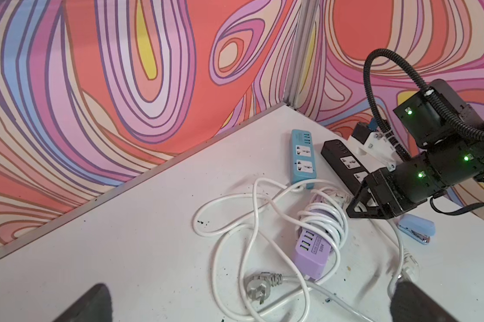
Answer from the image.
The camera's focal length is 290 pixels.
object width the purple power strip seen at (314,250) (m) ... 0.05
the blue power strip seen at (303,169) camera distance (m) ... 0.63
